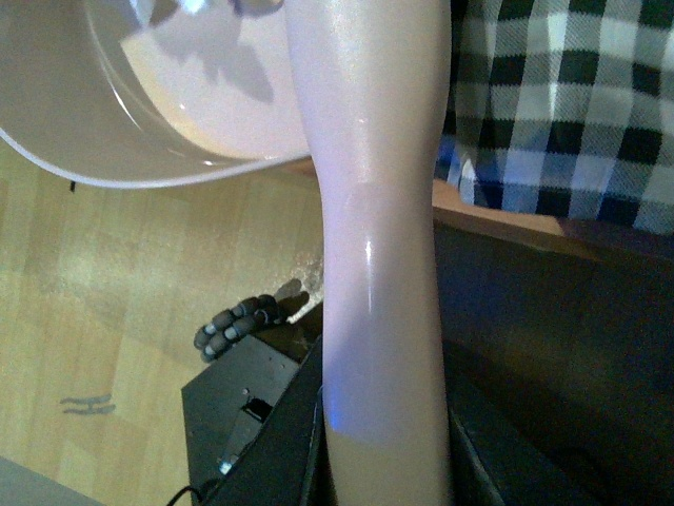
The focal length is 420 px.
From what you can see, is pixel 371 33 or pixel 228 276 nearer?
pixel 371 33

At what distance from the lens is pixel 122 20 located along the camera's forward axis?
0.733 ft

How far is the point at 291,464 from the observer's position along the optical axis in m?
0.06

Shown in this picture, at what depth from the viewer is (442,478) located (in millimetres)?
72

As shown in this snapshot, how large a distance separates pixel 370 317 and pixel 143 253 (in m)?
0.89

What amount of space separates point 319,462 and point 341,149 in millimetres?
60

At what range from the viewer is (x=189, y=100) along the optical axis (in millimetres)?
212

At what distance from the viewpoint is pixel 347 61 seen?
87 millimetres

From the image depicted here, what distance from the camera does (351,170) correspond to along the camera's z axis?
8.4 centimetres

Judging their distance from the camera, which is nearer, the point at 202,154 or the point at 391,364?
the point at 391,364

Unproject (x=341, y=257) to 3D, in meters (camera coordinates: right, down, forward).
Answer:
(0.001, 0.000, 0.081)

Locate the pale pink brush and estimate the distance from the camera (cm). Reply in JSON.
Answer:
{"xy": [374, 211], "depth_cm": 8.0}

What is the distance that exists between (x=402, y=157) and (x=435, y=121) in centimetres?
1.3

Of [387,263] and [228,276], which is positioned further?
[228,276]

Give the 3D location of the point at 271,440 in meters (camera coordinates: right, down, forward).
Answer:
(-0.011, 0.029, 0.067)

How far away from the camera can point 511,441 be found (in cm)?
6.7

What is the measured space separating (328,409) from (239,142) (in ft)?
0.51

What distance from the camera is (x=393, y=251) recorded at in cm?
7.8
